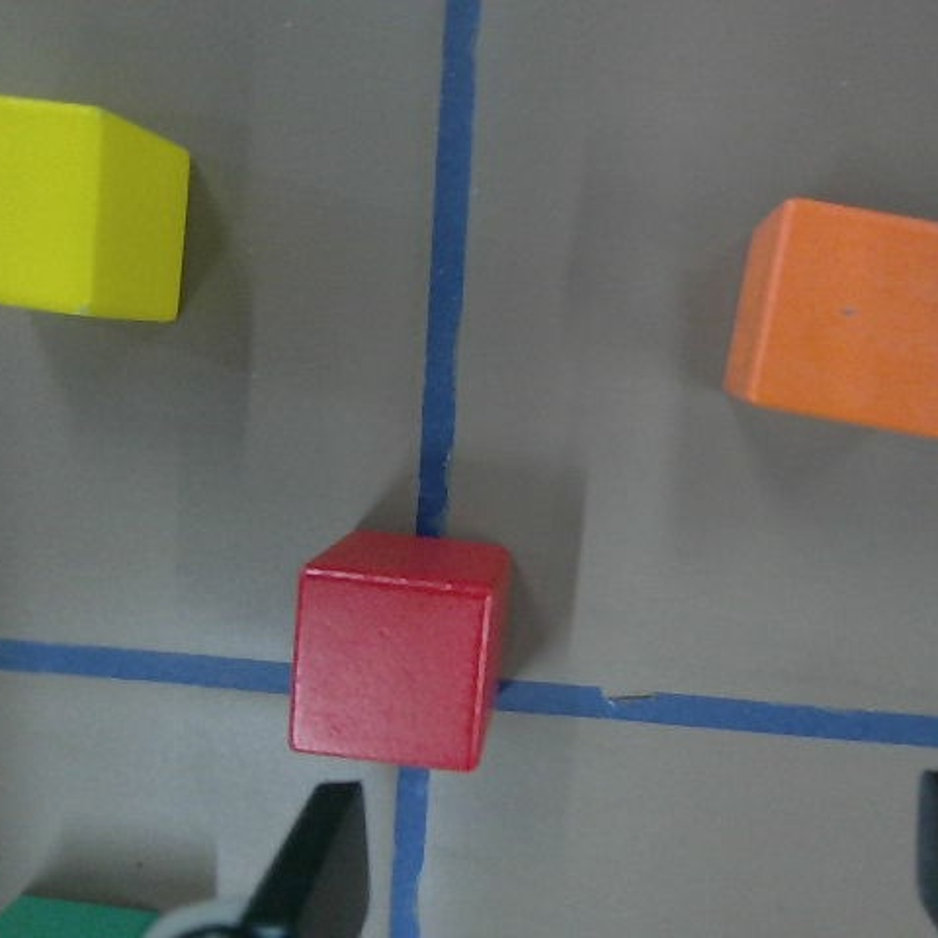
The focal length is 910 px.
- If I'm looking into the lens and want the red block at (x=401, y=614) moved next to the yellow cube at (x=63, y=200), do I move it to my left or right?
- Right
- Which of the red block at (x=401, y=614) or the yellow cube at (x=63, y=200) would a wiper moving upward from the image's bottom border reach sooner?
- The red block
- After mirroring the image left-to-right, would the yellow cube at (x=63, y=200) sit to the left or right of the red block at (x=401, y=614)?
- Right
